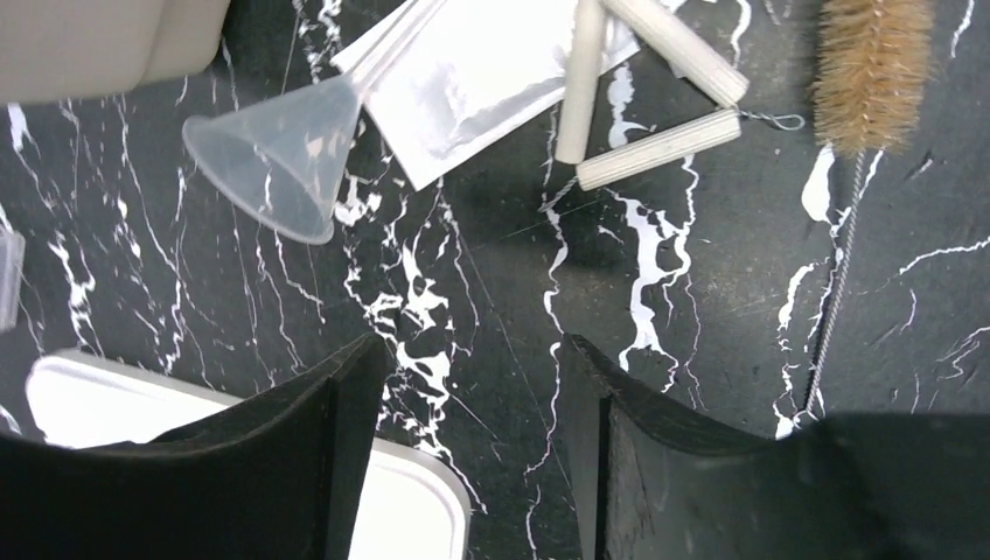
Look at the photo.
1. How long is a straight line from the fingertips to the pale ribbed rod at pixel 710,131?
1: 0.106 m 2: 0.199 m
1
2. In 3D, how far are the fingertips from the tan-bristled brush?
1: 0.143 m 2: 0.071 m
1
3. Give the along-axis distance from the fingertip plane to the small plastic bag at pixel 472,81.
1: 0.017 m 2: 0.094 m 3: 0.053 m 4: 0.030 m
2
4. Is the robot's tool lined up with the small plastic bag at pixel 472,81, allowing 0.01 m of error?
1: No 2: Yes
1
